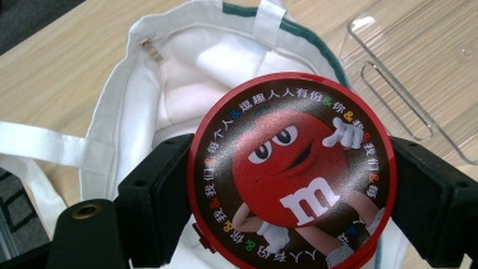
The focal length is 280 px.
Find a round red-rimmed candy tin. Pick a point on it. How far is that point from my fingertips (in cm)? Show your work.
Where the fingertips would meet: at (294, 158), depth ≈ 11.2 cm
Round red-rimmed candy tin: at (290, 172), depth ≈ 8.8 cm
Ahead = object depth − fingertip depth = 8.8 − 11.2 = -2.4 cm
Right of the fingertips ≈ -0.3 cm
Down from the fingertips ≈ 0.4 cm
Distance = √(ahead² + right² + down²) = √((-2.4)² + (-0.3)² + 0.4²) = 2.5 cm
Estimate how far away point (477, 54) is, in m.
0.31
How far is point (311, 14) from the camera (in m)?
0.33
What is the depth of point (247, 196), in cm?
8.7
